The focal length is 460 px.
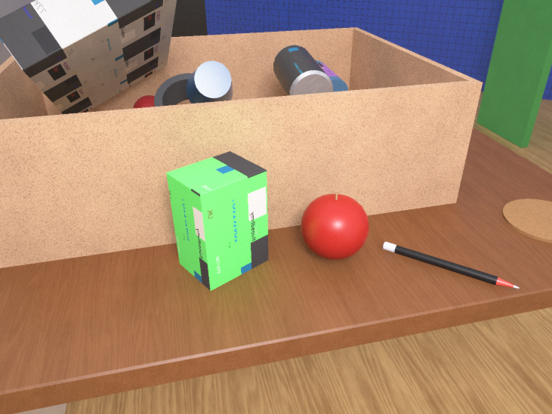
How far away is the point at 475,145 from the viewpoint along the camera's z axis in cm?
81.6

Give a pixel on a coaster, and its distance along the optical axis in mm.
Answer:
(544, 220), 594 mm

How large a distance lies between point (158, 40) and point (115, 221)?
28.7cm

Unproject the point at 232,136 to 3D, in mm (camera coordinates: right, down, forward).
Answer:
(-48, -79, 514)

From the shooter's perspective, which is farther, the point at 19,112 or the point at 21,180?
the point at 19,112

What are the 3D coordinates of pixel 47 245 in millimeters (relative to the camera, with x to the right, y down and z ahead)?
(-263, 44, 527)

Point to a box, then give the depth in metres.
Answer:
[220,217], 0.456 metres

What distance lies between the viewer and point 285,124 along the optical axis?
0.522m

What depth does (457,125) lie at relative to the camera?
0.579 m

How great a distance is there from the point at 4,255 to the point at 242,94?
1.709ft

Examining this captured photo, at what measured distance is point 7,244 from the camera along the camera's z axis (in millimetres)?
515

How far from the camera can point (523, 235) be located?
0.573 m

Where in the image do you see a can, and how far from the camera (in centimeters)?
[300, 72], 65.6 centimeters

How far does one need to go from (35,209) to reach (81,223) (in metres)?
0.050

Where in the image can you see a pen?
[447, 265]

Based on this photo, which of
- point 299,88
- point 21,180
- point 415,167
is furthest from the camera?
point 299,88

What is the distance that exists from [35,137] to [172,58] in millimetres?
418

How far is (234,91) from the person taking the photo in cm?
88.5

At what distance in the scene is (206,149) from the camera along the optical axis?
51.4cm

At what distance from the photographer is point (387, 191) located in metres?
0.605

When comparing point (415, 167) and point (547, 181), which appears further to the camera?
point (547, 181)
